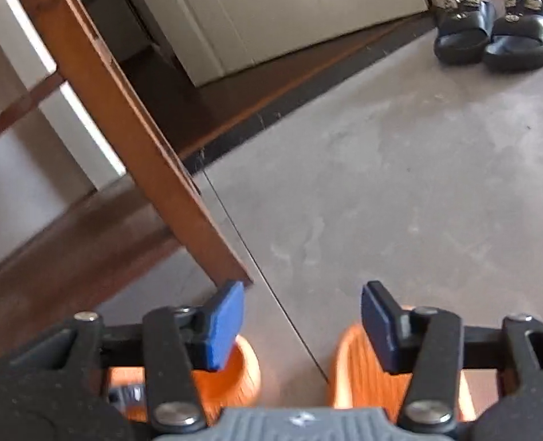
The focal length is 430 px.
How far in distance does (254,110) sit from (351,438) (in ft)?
2.930

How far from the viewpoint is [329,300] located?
1.305 ft

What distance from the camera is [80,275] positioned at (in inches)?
17.99

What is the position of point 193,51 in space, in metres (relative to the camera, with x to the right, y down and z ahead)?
(-0.257, -0.536, 1.277)

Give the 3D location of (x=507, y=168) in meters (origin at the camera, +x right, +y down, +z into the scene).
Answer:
(0.250, -0.052, 0.402)

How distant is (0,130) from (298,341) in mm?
329

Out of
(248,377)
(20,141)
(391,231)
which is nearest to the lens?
(248,377)

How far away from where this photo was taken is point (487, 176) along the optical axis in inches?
16.12

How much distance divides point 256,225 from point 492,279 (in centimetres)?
31.5

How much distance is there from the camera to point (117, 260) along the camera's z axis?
0.438 m

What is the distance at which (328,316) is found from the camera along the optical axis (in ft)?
1.259

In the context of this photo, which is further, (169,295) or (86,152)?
(86,152)

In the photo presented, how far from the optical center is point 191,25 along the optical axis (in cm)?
120.9

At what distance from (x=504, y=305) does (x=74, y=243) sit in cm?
51.4

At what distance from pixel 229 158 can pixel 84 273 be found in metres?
0.385

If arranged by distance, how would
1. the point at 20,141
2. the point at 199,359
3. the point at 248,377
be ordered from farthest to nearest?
the point at 20,141, the point at 248,377, the point at 199,359

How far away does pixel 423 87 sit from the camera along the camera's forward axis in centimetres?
62.7

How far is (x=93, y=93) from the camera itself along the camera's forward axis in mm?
332

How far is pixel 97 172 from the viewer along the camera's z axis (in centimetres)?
71.4

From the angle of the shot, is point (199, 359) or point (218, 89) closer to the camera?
point (199, 359)

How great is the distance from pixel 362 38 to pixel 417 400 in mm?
1035

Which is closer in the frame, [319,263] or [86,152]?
[319,263]

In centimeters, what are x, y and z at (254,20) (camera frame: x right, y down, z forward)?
(-5.7, -56.8, 112.7)
